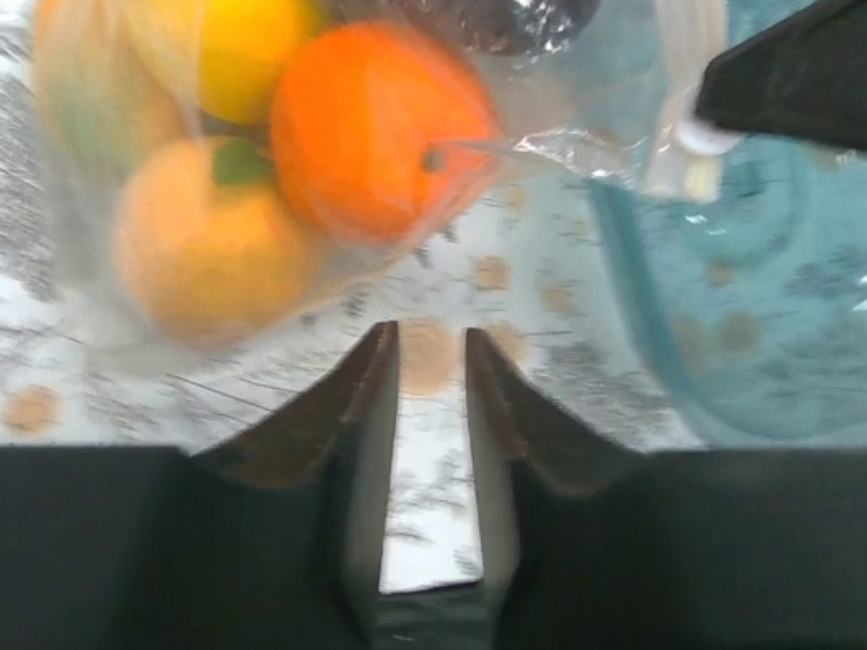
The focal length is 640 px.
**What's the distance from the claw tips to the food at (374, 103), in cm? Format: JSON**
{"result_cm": 7.7}

